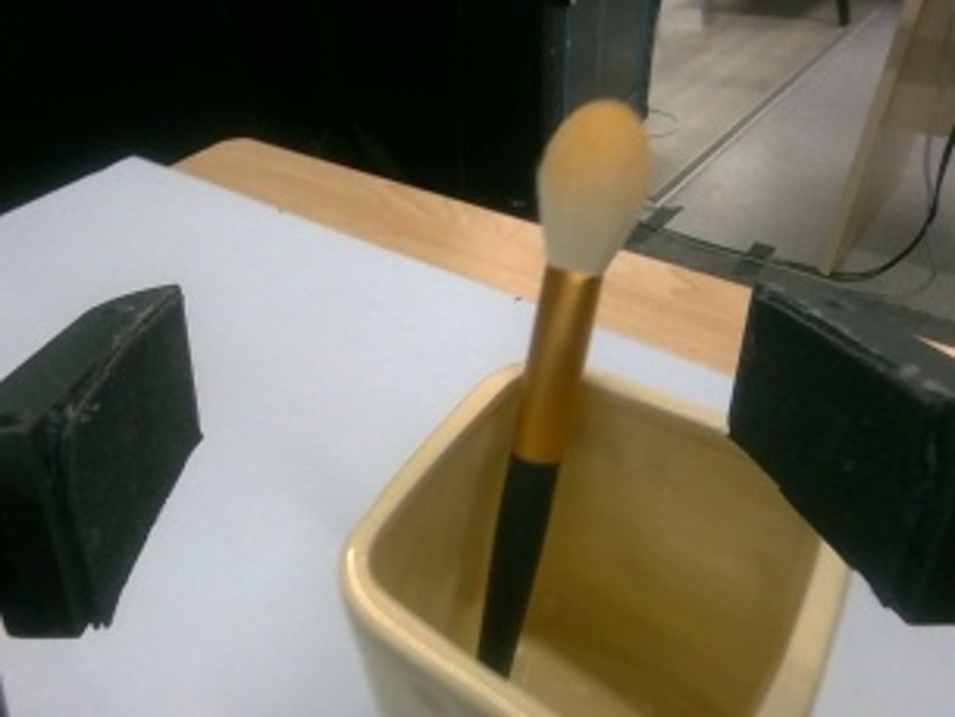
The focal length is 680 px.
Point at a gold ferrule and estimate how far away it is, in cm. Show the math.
Pixel: (571, 289)
Endpoints: (536, 460), (574, 273)
Apparent size = √((574 − 536)² + (460 − 273)²) = 191 px
True size ≈ 4.5 cm
Depth = focal length × true size ÷ apparent size = 680 × 4.5 ÷ 191 = 16.0 cm
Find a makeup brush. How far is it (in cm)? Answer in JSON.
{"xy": [593, 176], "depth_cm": 14.2}
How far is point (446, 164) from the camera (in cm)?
144.4
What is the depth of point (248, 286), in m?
0.416
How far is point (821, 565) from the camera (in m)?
0.124
